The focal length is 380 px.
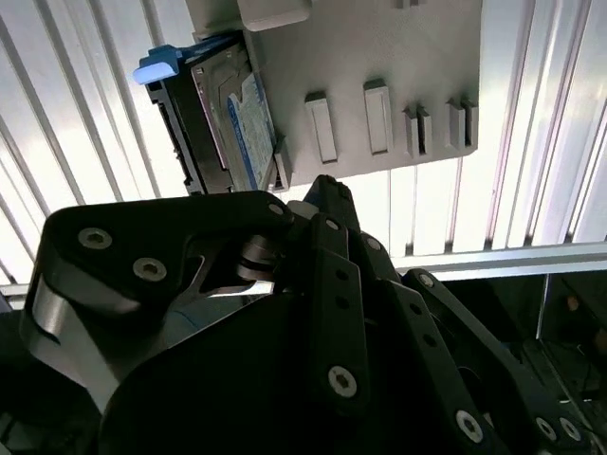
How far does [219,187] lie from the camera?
7.13 inches

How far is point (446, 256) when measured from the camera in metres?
0.386

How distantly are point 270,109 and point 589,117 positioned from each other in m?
0.264

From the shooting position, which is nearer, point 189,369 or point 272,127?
point 189,369

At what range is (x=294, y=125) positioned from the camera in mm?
311

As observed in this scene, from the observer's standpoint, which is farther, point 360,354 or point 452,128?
point 452,128

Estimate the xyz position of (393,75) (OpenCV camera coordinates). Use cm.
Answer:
(7.0, -11.6, 28.9)

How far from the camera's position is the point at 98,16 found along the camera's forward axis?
11.04 inches

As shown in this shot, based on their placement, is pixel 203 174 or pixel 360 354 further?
pixel 203 174

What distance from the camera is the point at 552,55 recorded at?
0.933ft

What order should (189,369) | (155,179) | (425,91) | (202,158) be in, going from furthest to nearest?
(155,179) → (425,91) → (202,158) → (189,369)

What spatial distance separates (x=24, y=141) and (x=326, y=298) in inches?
14.47

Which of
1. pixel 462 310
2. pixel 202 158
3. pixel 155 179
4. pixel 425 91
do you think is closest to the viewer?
pixel 462 310

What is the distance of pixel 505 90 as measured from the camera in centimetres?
29.9

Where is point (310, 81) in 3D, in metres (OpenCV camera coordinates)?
(0.006, -0.113, 0.293)

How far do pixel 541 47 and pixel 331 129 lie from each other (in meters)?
0.169

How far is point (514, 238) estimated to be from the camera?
371 mm

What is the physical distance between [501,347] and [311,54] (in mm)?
249

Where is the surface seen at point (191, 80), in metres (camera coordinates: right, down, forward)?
(-0.046, -0.060, 0.155)

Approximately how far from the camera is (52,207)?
14.48 inches

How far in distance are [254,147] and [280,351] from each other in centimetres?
17.8

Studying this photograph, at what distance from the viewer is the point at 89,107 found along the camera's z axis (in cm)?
31.6
